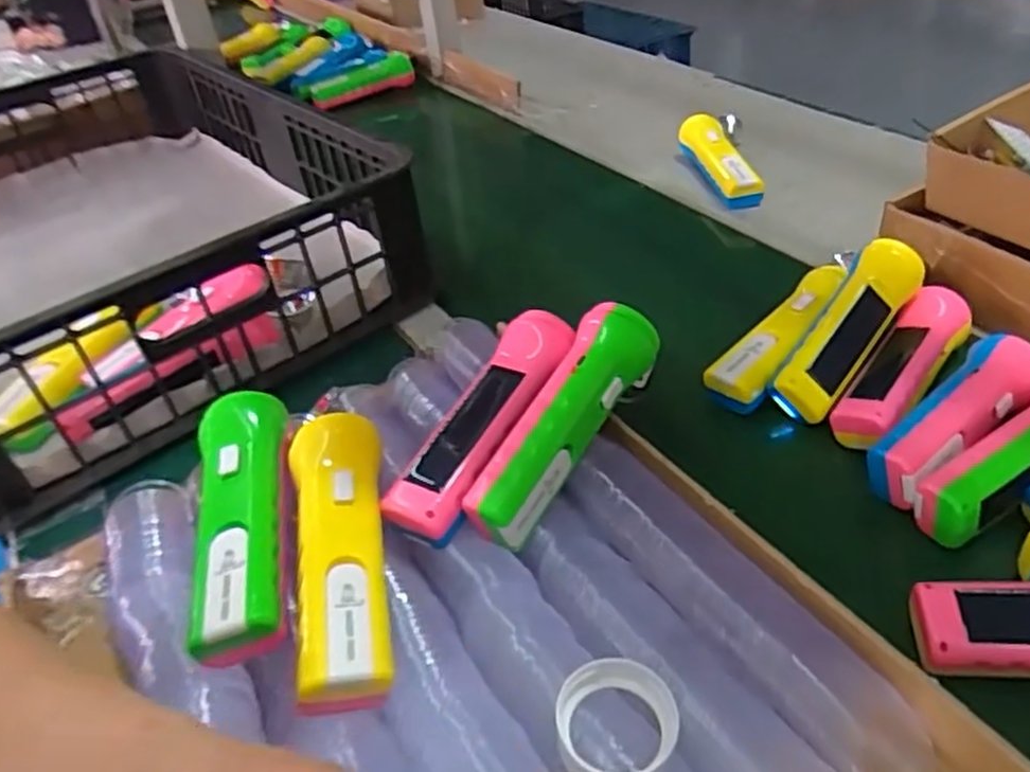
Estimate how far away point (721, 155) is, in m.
0.830
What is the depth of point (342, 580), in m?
0.372
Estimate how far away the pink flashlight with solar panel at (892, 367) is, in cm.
54.7
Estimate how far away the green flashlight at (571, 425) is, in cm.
44.7
